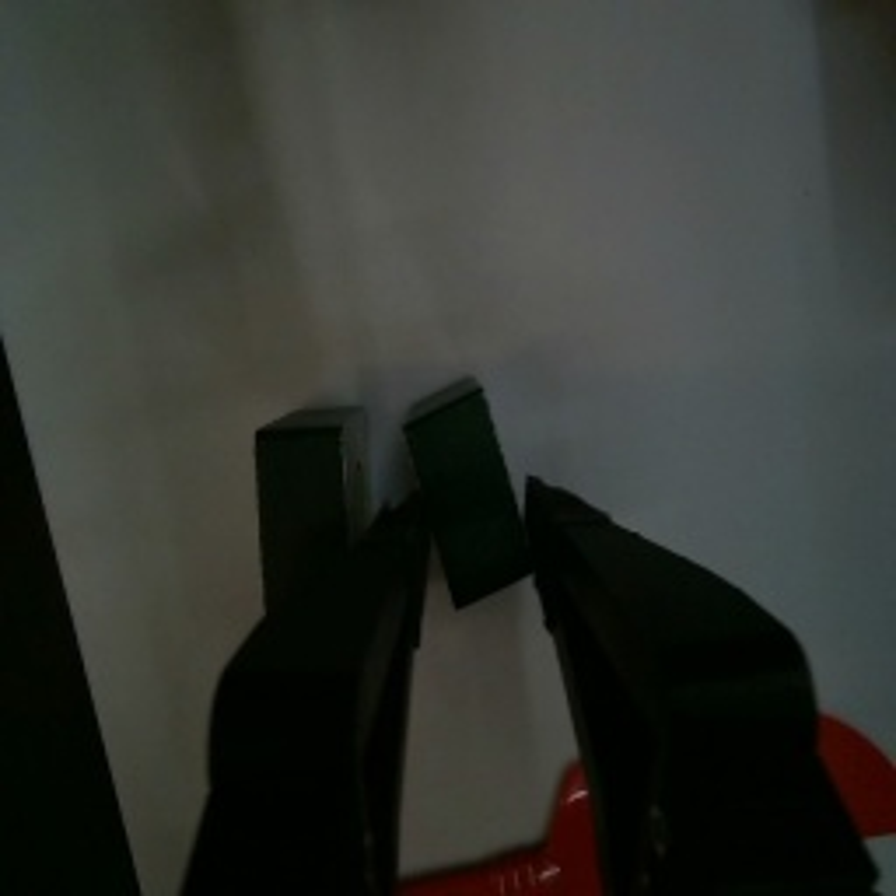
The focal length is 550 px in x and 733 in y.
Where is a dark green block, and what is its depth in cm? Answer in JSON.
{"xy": [460, 463], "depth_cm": 13.6}
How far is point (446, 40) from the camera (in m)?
0.15
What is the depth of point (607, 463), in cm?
17.1
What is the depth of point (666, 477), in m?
0.17
